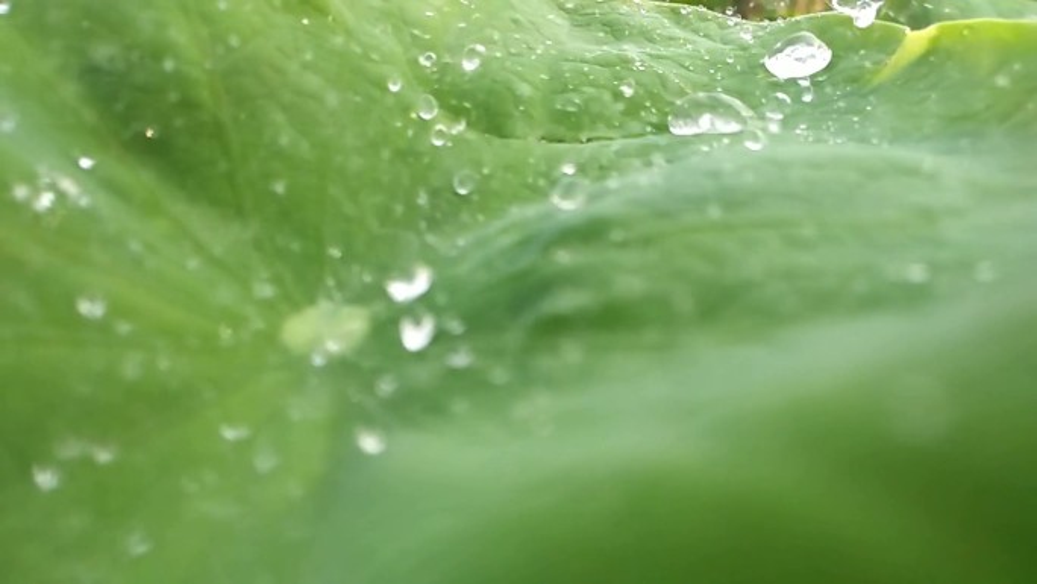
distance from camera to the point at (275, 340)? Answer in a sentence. Its depth is about 22.3 centimeters.
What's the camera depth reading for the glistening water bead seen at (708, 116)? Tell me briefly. Depth: 24.8 centimeters.
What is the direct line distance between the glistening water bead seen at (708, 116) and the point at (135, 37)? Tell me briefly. Estimated: 8.1 centimeters.
